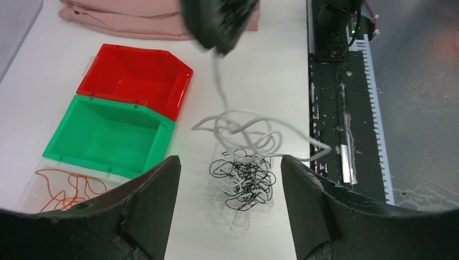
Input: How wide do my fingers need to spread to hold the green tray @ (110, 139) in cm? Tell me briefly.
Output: Looks like 12 centimeters.
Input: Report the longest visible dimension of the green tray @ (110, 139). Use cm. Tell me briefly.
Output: About 18 centimeters, I think.
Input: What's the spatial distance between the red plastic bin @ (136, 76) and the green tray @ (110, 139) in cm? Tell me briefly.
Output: Around 15 centimeters, point to point.
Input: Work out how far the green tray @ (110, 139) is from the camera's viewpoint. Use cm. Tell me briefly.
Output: Maybe 46 centimeters.
